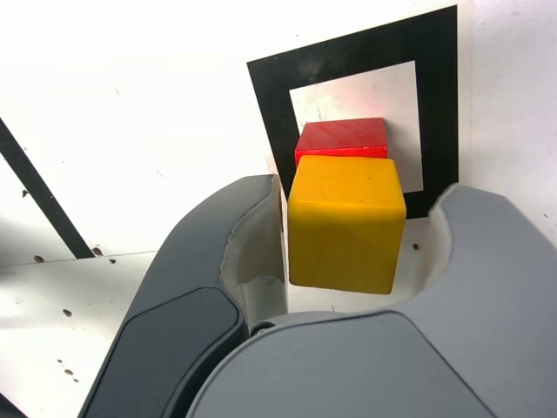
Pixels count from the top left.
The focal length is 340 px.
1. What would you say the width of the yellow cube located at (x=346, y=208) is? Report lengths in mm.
roughly 38mm
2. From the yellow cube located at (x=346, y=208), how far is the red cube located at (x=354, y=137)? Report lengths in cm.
roughly 5.6cm
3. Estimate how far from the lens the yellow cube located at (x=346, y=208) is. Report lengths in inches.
roughly 4.4in
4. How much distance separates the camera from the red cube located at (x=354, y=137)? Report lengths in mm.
roughly 155mm
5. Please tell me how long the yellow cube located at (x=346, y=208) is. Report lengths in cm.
roughly 5.4cm
